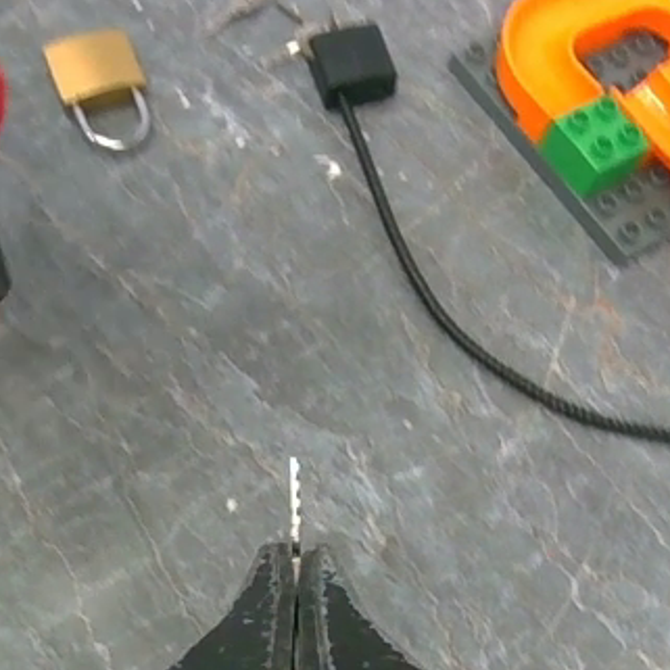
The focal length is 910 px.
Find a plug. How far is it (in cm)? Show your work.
Pixel: (347, 51)
Endpoints: (336, 27), (366, 103)
Apparent span = sqrt((366 - 336)^2 + (103 - 27)^2) = 82 px
Physical span ≈ 3.6 cm
Distance from the camera = focal length * physical span / apparent span = 910 * 3.6 / 82 = 40.0 cm
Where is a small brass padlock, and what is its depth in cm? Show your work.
Pixel: (94, 65)
Endpoints: (82, 35), (126, 149)
Apparent span = sqrt((126 - 82)^2 + (149 - 35)^2) = 122 px
Physical span ≈ 5.4 cm
Distance from the camera = focal length * physical span / apparent span = 910 * 5.4 / 122 = 40.3 cm
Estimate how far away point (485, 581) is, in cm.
32.9
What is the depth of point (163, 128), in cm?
38.8
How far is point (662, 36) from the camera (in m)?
0.427
